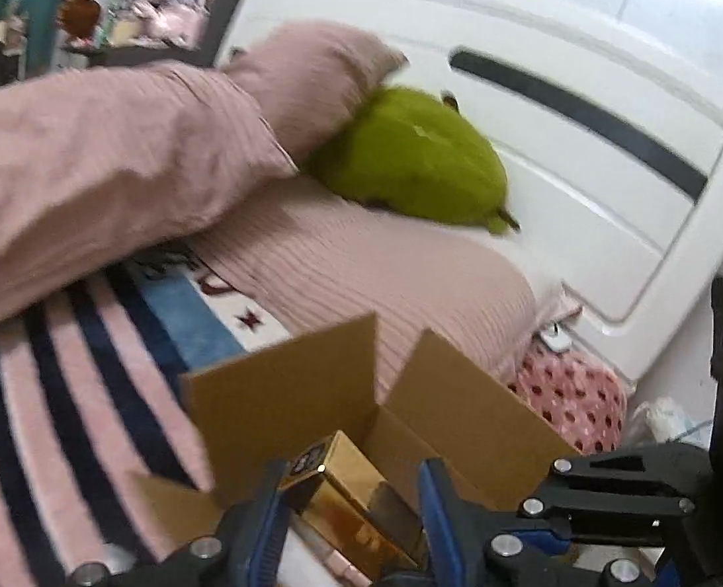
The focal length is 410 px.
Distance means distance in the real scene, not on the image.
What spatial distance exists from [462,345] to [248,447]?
0.897ft

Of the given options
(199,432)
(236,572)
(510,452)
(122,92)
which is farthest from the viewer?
(122,92)

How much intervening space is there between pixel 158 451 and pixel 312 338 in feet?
0.658

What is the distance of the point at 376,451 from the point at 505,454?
0.105 metres

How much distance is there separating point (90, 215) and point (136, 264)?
152 mm

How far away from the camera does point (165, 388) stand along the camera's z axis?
363 millimetres

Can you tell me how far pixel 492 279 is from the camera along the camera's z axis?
517mm

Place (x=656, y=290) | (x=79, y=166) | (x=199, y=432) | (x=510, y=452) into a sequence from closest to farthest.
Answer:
(x=199, y=432)
(x=510, y=452)
(x=79, y=166)
(x=656, y=290)

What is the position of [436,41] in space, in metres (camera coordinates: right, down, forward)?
(0.158, -0.546, 0.737)

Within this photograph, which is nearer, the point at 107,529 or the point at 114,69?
the point at 107,529

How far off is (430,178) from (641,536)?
1.854 feet

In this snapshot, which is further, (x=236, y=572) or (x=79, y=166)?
(x=79, y=166)

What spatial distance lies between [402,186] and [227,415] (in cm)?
50.7

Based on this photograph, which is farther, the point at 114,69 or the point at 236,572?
the point at 114,69

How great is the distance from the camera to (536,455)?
8.27 inches

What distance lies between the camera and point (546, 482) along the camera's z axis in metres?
0.128

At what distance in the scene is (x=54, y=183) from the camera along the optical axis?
0.338 meters

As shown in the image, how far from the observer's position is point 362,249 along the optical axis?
0.539 metres

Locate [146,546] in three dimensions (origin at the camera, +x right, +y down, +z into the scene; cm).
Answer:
(-16.3, 18.1, 22.7)

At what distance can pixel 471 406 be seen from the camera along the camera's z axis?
236mm

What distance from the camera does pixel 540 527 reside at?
10.4 cm

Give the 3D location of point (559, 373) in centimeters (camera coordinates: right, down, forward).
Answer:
(29.9, 11.1, 55.1)

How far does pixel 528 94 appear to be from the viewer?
643mm
